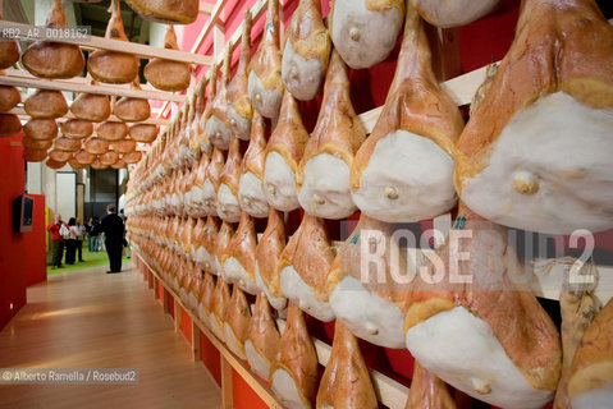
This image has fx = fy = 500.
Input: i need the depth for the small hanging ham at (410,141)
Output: around 4.6 ft
